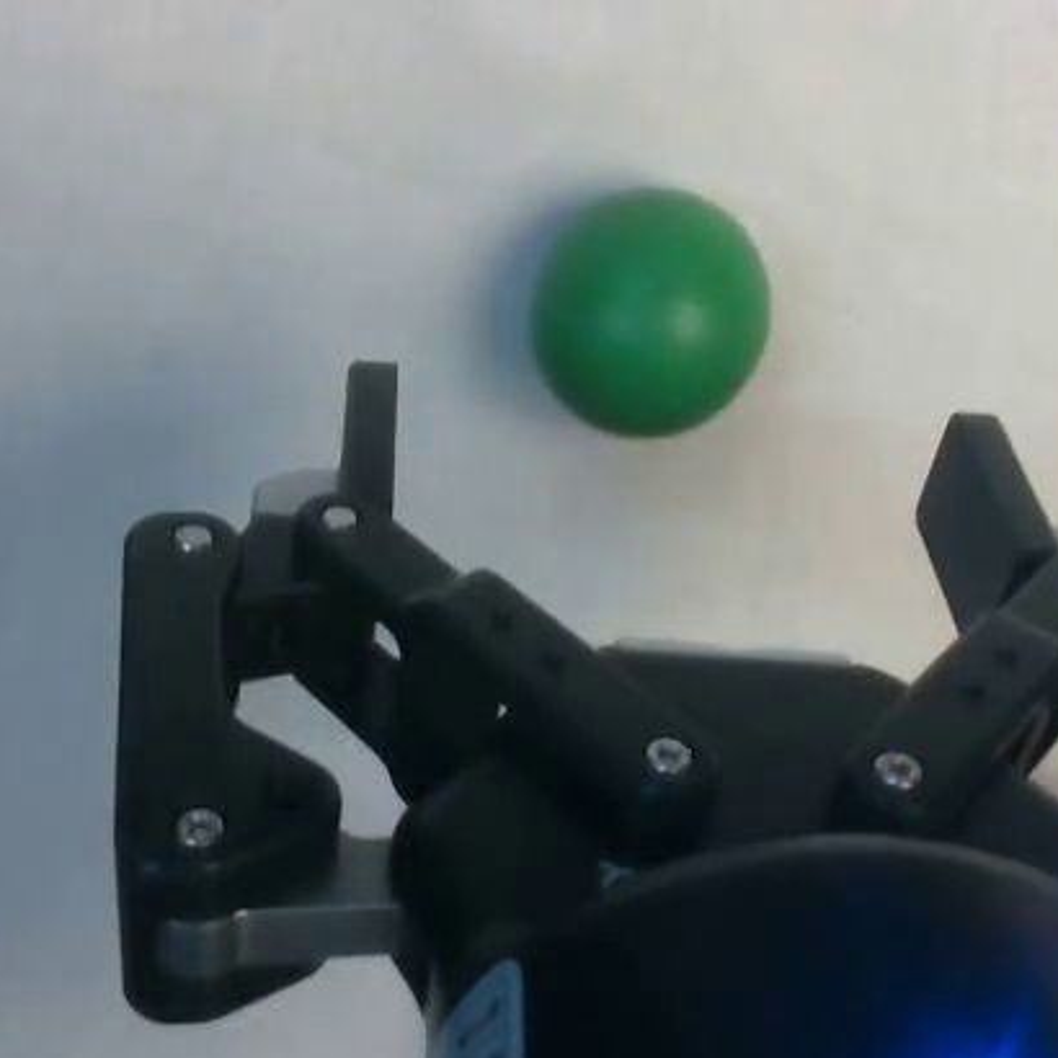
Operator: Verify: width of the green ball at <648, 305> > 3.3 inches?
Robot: no
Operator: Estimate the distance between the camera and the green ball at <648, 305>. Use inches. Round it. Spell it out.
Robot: ten inches
